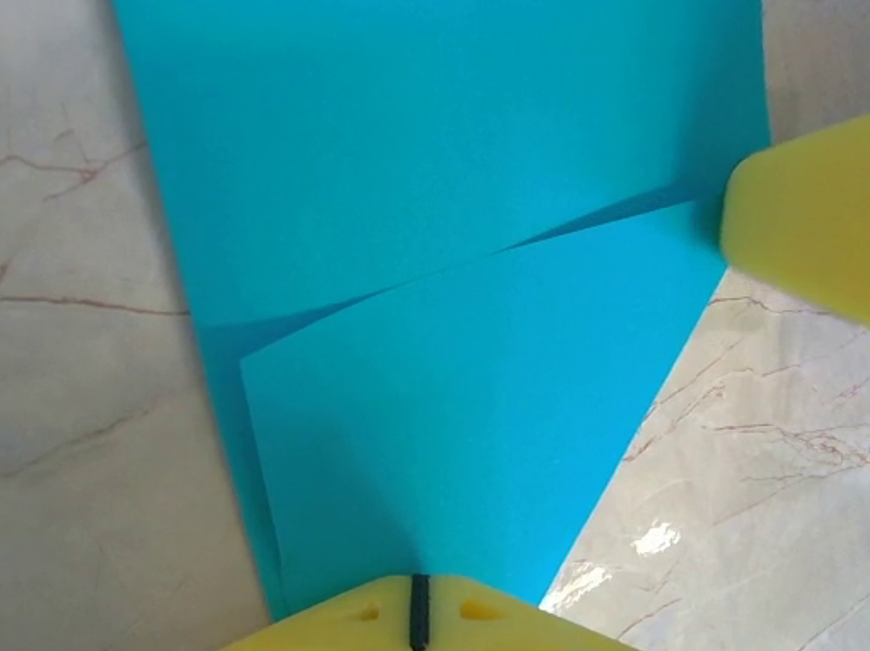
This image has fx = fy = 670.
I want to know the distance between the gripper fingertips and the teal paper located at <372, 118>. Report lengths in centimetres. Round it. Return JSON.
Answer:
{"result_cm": 7}
